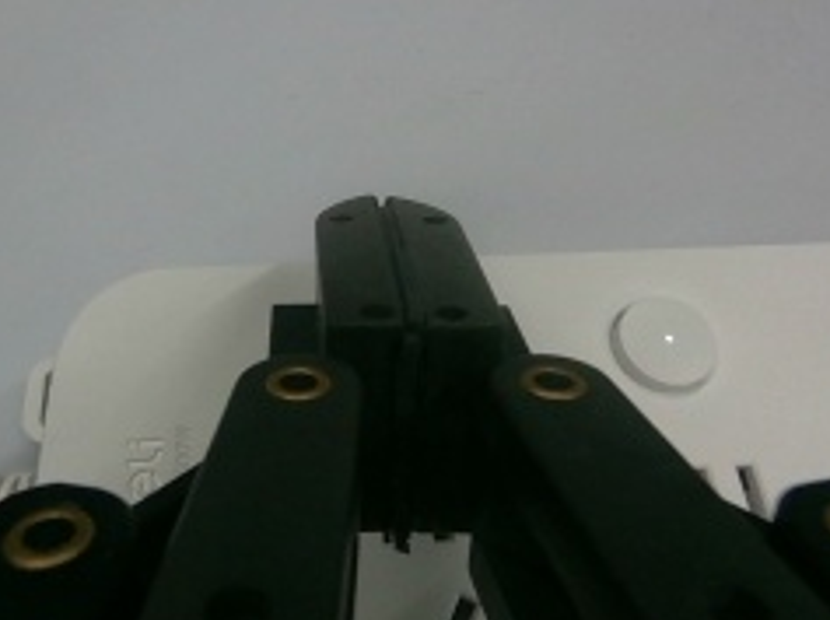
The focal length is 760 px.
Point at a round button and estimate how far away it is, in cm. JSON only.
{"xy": [660, 331], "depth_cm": 11.1}
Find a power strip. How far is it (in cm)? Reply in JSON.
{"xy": [821, 362], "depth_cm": 10.9}
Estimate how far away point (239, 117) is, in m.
0.173
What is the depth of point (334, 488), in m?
0.062
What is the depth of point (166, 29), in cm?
18.8
